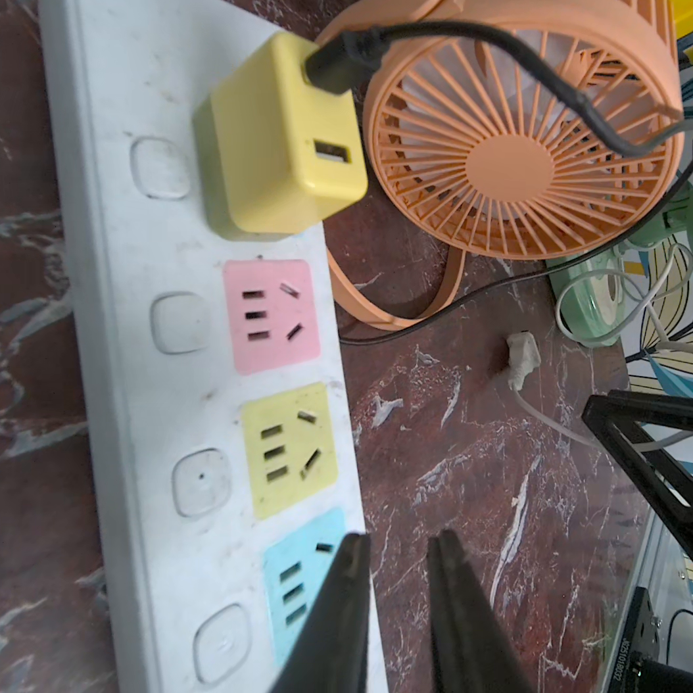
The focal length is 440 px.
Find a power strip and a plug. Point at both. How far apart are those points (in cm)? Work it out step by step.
Power strip: at (199, 468), depth ~ 12.4 cm
Plug: at (278, 131), depth ~ 11.0 cm
Gap in the image plane ~ 8.8 cm
Depth gap = 12.4 - 11.0 = 1.4 cm
Total distance = sqrt(gap in the image plane**2 + depth gap**2) = sqrt(8.8**2 + 1.4**2) = 8.9 cm
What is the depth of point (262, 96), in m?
0.113
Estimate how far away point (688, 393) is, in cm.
61.8
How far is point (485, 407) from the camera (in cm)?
30.3
